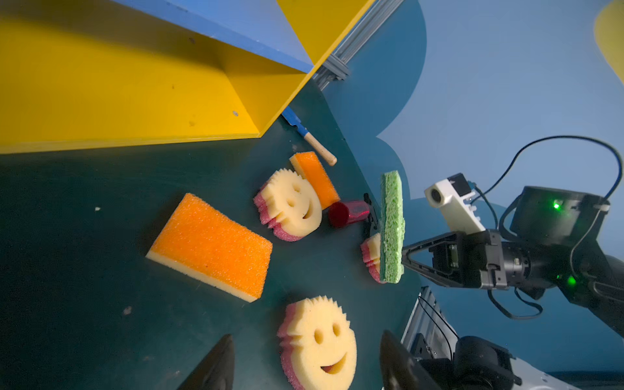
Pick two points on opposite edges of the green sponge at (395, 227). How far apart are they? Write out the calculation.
Real size ≈ 2.7 cm
Edge pixels: (380, 227), (404, 227)
Apparent size = 404 - 380 = 24 px
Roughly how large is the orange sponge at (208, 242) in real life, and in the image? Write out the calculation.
Real size ≈ 11.4 cm
Edge pixels: (166, 224), (267, 268)
Apparent size = √((267 - 166)² + (268 - 224)²) = 110 px
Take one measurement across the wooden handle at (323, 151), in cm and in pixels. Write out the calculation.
Real size ≈ 8.9 cm
Edge pixels: (306, 134), (335, 163)
Apparent size = √((335 - 306)² + (163 - 134)²) = 41 px
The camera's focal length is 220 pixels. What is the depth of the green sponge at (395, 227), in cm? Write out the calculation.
Depth = focal length · real size / apparent size = 220 · 2.7 / 24 = 24.8 cm
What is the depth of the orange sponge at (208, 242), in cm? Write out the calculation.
Depth = focal length · real size / apparent size = 220 · 11.4 / 110 = 22.8 cm
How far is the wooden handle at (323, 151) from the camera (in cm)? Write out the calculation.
Depth = focal length · real size / apparent size = 220 · 8.9 / 41 = 47.8 cm
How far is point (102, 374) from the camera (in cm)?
15.4
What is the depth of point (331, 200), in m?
0.437
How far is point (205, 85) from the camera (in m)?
0.326
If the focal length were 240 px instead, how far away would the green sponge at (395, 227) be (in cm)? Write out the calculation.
Depth = focal length · real size / apparent size = 240 · 2.7 / 24 = 27.0 cm
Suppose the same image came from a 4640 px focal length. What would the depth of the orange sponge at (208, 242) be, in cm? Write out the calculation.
Depth = focal length · real size / apparent size = 4640 · 11.4 / 110 = 480.9 cm
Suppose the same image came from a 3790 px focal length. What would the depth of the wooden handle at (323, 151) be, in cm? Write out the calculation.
Depth = focal length · real size / apparent size = 3790 · 8.9 / 41 = 822.7 cm
